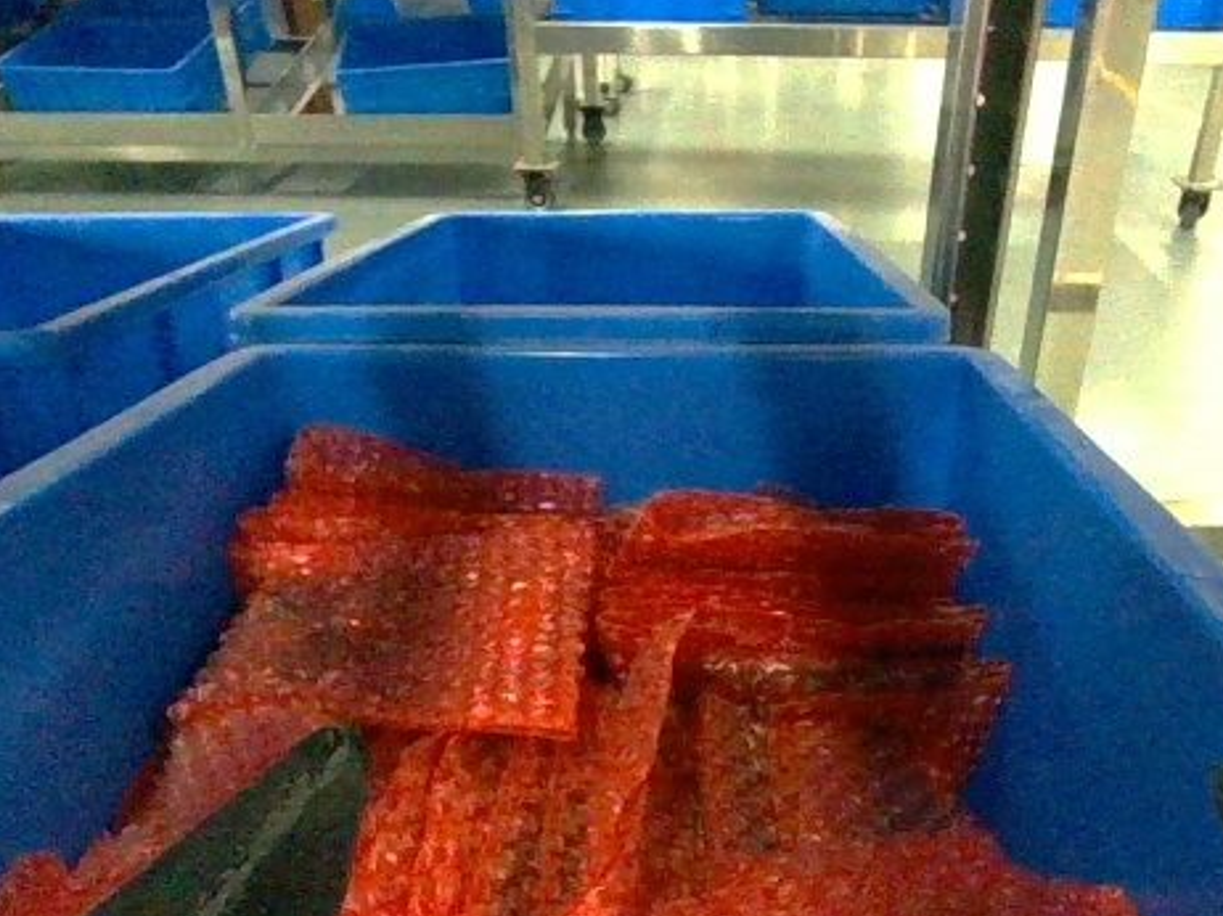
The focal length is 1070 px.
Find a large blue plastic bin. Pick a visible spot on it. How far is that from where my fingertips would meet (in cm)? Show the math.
Where the fingertips would meet: at (786, 755), depth ≈ 10.1 cm
Large blue plastic bin: at (734, 247), depth ≈ 93.1 cm
Forward = object depth − fingertip depth = 93.1 − 10.1 = 83.0 cm
Right of the fingertips ≈ 2.8 cm
Down from the fingertips ≈ -25.7 cm
Total distance = √(forward² + right² + down²) = √(83.0² + 2.8² + (-25.7)²) = 86.9 cm
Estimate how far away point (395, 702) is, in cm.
34.6
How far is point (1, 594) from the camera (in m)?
0.300
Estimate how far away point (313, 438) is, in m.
0.460
